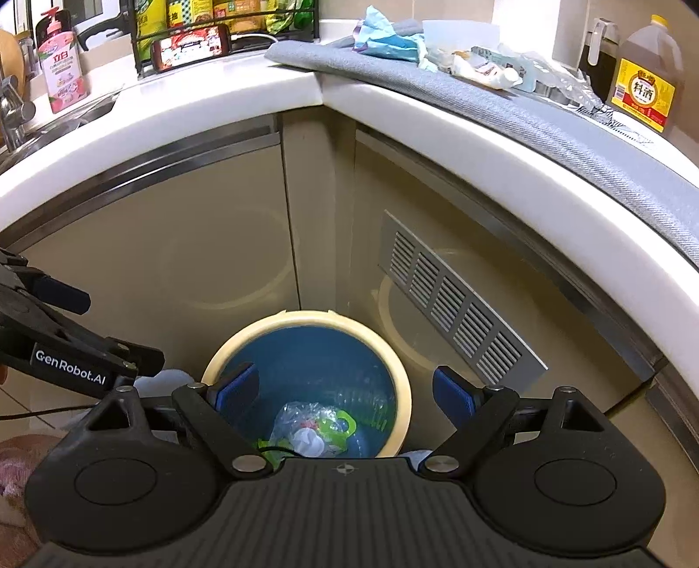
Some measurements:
In this image, the depth of the counter near (x=393, y=98) is roughly 0.224 m.
Between the spot at pixel (x=582, y=264) and the spot at pixel (x=347, y=39), the one closer to the camera is the spot at pixel (x=582, y=264).
Of the spot at pixel (x=556, y=433) and the spot at pixel (x=549, y=205), the one farther from the camera is the spot at pixel (x=549, y=205).
